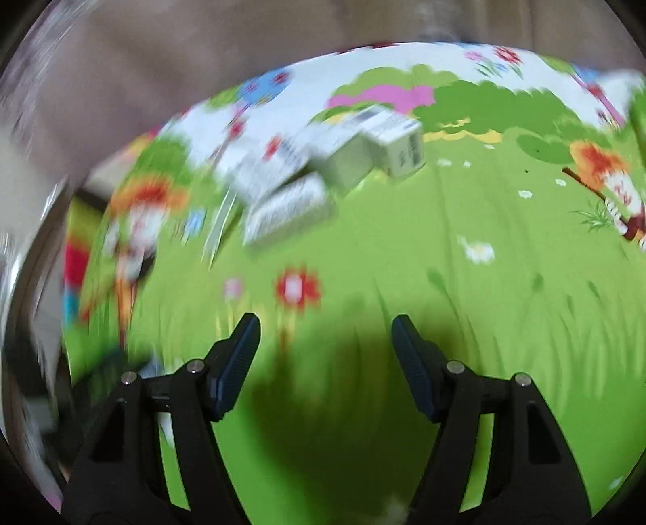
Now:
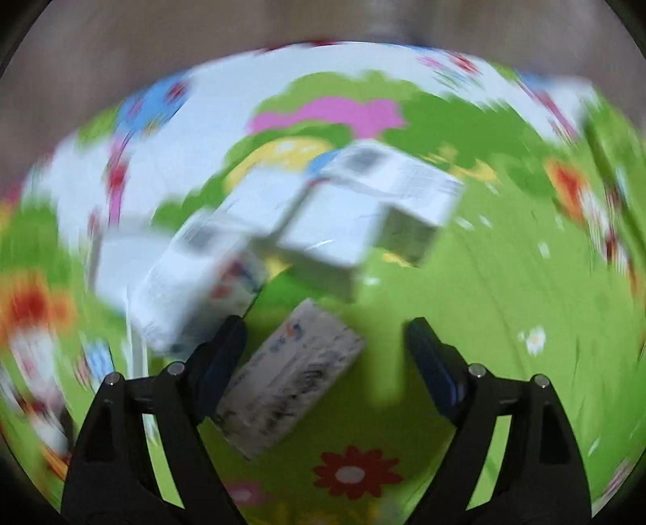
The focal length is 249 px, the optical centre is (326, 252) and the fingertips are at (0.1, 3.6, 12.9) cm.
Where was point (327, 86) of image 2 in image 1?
[383, 77]
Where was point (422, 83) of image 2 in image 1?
[462, 73]
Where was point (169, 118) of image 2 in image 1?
[275, 96]
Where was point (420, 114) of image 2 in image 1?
[450, 95]
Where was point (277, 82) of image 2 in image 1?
[349, 75]
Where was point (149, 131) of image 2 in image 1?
[261, 103]
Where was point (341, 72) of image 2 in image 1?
[396, 67]
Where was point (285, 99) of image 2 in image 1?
[353, 86]
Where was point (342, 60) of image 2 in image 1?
[397, 57]
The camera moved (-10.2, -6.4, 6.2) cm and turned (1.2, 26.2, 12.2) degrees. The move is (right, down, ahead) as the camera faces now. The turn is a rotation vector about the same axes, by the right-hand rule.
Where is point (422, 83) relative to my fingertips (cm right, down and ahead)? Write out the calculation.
Same point in image 1: (462, 73)
Lens distortion: too large to triangulate
Depth ~ 22.0 cm
Right of the camera ~ 10.9 cm
Down from the camera ~ -19.2 cm
Offset = (right, down, depth) - fingertips = (10.9, -19.2, 22.0) - (0.1, 3.6, 12.9) = (10.8, -22.8, 9.1) cm
Would closing now pinch that exact spot? no
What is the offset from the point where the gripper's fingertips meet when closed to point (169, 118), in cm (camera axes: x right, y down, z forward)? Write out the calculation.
Same point in image 1: (275, 96)
Lens distortion: too large to triangulate
Depth ~ 19.2 cm
Right of the camera ~ -16.3 cm
Down from the camera ~ -13.9 cm
Offset = (right, down, depth) - fingertips = (-16.3, -13.9, 19.2) - (0.1, 3.6, 12.9) = (-16.4, -17.5, 6.3) cm
Would closing now pinch that exact spot? no
